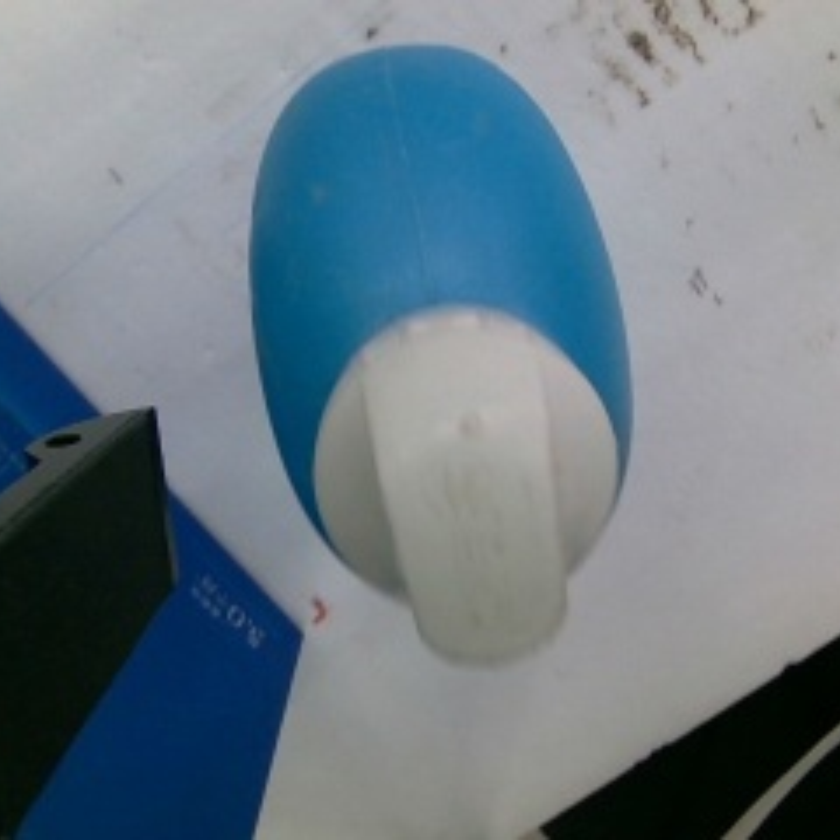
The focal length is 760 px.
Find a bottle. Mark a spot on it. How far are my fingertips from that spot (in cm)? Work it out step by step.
Where the fingertips would meet: pixel (526, 470), depth ≈ 11.4 cm
Bottle: pixel (439, 351), depth ≈ 7.8 cm
Ahead = object depth - fingertip depth = 7.8 - 11.4 = -3.6 cm
Right of the fingertips ≈ -1.2 cm
Down from the fingertips ≈ -1.4 cm
Straight-line distance = sqrt(ahead^2 + right^2 + down^2) = sqrt((-3.6)^2 + (-1.2)^2 + (-1.4)^2) = 4.0 cm
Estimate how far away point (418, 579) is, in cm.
7.3
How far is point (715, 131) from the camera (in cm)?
25.4
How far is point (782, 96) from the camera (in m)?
0.252
